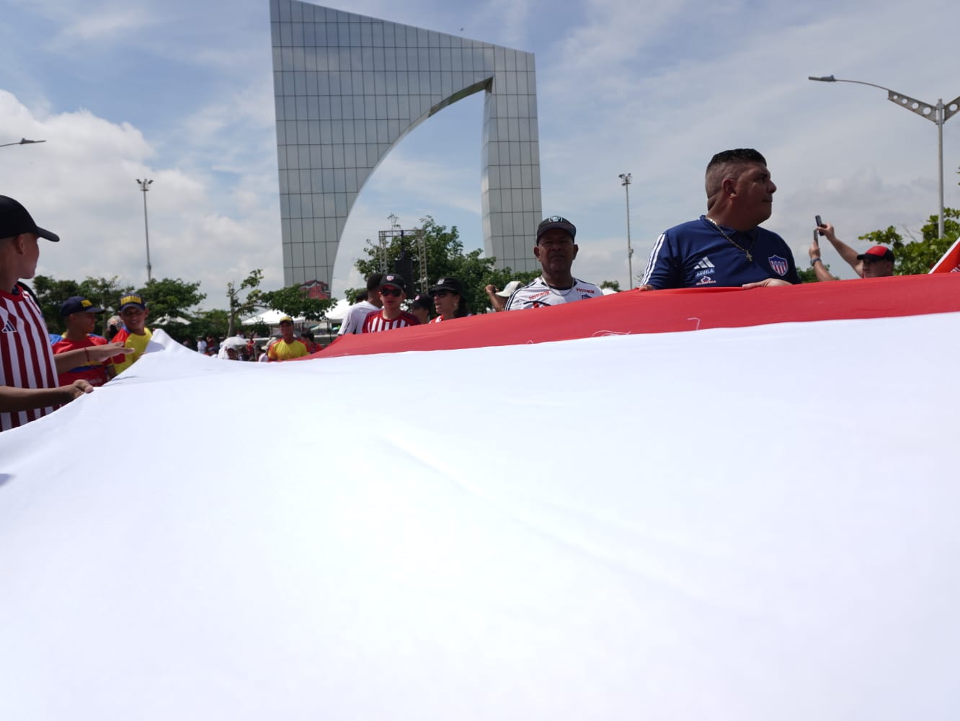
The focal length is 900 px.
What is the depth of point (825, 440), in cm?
205.7
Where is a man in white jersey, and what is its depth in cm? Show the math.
Pixel: (554, 269)
Edge pixels: (545, 306), (566, 218)
Size in pixels = sqrt((566 - 545)^2 + (306 - 218)^2) = 90 px
Actual size: about 41.3 cm
Depth = focal length * actual size / size in pixels = 900 * 41.3 / 90 = 413.0 cm
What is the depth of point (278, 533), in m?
2.04
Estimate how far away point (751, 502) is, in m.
1.99
